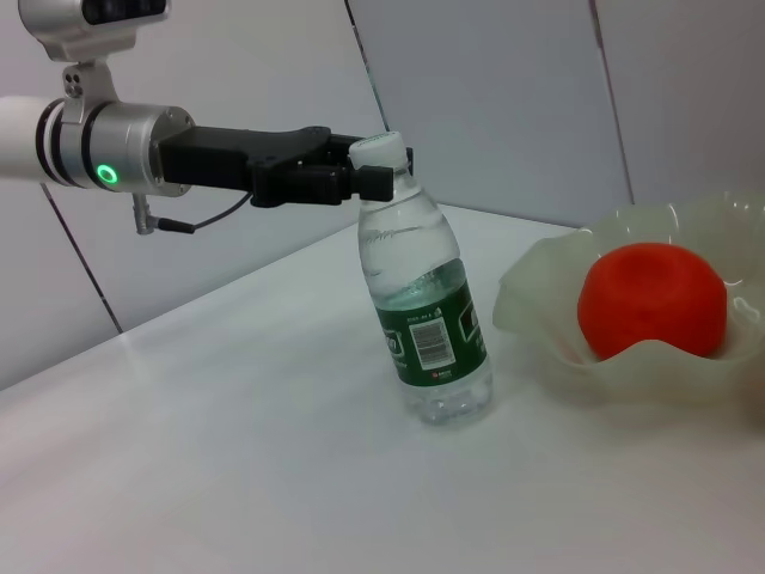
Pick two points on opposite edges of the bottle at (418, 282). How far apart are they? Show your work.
Actual size: about 18.5 cm
Endpoints: (372, 137), (461, 419)
Size in pixels = sqrt((461 - 372)^2 + (419 - 137)^2) = 296 px
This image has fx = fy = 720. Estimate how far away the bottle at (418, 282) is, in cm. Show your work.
Depth = focal length * actual size / size in pixels = 720 * 18.5 / 296 = 45.0 cm
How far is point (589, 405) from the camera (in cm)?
43.5
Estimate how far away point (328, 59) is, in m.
0.881
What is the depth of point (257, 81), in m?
0.847
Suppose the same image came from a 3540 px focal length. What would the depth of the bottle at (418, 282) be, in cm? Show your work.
Depth = focal length * actual size / size in pixels = 3540 * 18.5 / 296 = 221.2 cm
